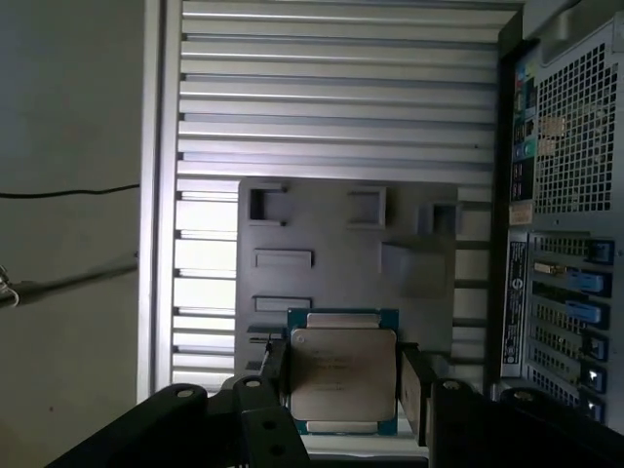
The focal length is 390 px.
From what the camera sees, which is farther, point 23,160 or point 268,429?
point 23,160

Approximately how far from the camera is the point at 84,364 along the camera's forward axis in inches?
48.95

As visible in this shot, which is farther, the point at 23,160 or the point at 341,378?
the point at 23,160

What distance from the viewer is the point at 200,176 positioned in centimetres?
39.0

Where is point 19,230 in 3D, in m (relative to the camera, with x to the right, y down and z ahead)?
(-0.945, -0.026, 1.229)

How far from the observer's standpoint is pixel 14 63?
1211 millimetres

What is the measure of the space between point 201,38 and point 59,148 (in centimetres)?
108.5

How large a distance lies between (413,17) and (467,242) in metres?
0.23

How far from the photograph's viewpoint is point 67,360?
124.4 centimetres

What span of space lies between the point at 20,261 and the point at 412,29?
1.38 metres

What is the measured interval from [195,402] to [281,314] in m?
0.29

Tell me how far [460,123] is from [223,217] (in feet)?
0.84

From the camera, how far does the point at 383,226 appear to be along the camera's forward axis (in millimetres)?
344

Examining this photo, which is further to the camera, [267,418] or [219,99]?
[219,99]

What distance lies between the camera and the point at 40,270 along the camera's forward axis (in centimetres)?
123.3

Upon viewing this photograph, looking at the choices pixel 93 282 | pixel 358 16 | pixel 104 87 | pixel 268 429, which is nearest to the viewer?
pixel 268 429

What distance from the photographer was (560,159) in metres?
0.29

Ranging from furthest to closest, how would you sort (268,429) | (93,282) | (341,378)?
1. (93,282)
2. (341,378)
3. (268,429)

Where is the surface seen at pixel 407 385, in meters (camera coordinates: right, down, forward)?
(0.036, 0.056, 0.145)

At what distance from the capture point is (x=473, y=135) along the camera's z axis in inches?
15.08

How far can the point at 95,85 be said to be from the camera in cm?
120.7

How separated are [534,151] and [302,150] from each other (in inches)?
8.24

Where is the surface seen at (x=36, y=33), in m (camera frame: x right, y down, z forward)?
(-0.874, -0.649, 1.206)
